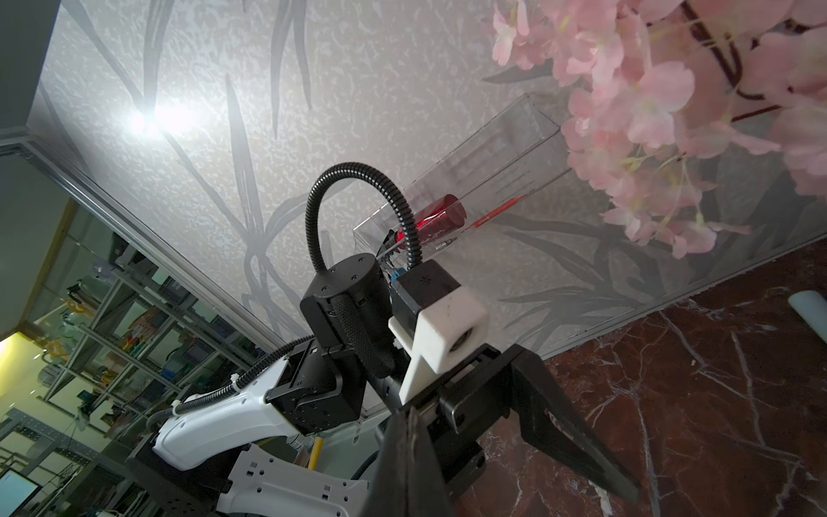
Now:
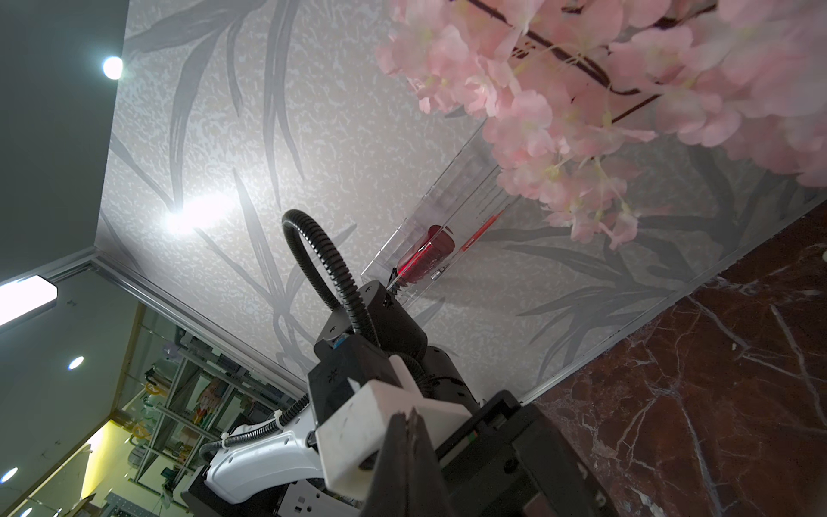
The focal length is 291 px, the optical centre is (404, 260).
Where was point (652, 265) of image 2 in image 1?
[632, 277]
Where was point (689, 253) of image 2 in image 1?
[666, 273]
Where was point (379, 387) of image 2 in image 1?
moved
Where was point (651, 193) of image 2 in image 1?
hidden
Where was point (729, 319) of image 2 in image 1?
[693, 337]
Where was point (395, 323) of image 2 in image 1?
moved
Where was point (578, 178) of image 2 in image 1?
[651, 177]
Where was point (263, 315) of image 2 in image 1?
[234, 251]
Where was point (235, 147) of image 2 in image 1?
[234, 50]
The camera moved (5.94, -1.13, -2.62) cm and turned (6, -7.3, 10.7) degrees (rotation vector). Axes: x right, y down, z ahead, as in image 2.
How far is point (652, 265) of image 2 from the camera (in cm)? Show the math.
In image 1: (632, 277)
Lens distortion: small
Corrected for the turn = (632, 277) rotated by (-6, 7.3, -10.7) degrees = (702, 260)
Parallax in x = 702 - 652 = 50 px
Pixels from centre = 702 - 404 = 298 px
Depth = (focal length * move right - pixels from centre * move ahead) / parallax = (291 * 5.94 - 298 * (-2.62)) / 50 = (1728.54 - (-780.76)) / 50 = 2509.3 / 50 = 50.2 cm
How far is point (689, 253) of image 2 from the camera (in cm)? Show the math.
In image 1: (666, 273)
Lens distortion: small
Corrected for the turn = (666, 273) rotated by (-6, 7.3, -10.7) degrees = (743, 248)
Parallax in x = 743 - 689 = 54 px
Pixels from centre = 743 - 404 = 339 px
Depth = (focal length * move right - pixels from centre * move ahead) / parallax = (291 * 5.94 - 339 * (-2.62)) / 54 = (1728.54 - (-888.18)) / 54 = 2616.72 / 54 = 48.5 cm
